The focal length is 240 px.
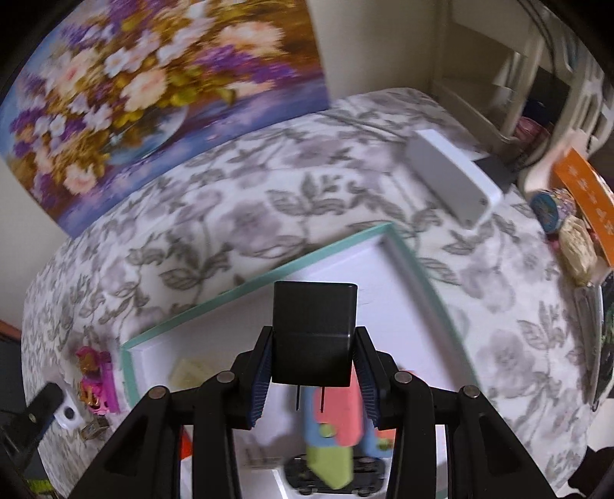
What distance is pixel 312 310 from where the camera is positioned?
0.355 ft

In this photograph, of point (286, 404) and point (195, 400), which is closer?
point (195, 400)

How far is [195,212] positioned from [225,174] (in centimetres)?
6.3

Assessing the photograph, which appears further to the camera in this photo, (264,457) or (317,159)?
(317,159)

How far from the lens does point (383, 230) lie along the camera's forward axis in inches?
7.45

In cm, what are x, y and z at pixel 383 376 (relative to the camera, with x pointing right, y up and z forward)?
(2.6, -3.9, 7.8)

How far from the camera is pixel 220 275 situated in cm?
22.2

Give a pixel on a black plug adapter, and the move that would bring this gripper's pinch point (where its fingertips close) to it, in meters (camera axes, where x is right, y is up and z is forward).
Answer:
(313, 332), offset (0.000, 0.008, -0.023)

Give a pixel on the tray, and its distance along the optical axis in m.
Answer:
(255, 283), 0.185 m

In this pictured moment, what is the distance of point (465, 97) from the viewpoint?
0.914 feet

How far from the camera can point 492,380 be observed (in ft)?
0.483

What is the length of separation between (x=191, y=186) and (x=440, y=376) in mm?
357

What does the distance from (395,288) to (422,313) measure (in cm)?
3.2

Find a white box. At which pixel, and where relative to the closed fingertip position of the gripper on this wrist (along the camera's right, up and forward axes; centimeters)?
[453, 180], offset (13.8, 12.4, 6.0)

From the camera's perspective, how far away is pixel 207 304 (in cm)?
18.4

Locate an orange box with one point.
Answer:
(587, 192)

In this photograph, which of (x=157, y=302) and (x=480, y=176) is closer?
(x=480, y=176)

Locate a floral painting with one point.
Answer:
(154,77)

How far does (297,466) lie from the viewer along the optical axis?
127 millimetres

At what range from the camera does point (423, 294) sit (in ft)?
0.573

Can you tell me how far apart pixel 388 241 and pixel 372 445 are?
0.165 m

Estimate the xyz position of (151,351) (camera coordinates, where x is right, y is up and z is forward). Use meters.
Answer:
(-0.171, -0.086, 0.200)
